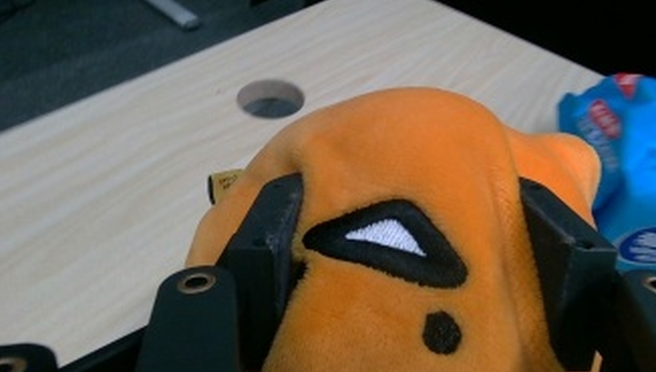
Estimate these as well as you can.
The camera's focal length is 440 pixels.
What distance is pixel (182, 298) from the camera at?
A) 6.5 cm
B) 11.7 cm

A

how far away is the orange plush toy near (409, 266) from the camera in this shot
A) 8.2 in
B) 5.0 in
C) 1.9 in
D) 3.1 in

D

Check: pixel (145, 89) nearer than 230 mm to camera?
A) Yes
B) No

B

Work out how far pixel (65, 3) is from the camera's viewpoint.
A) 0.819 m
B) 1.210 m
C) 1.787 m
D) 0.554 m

C

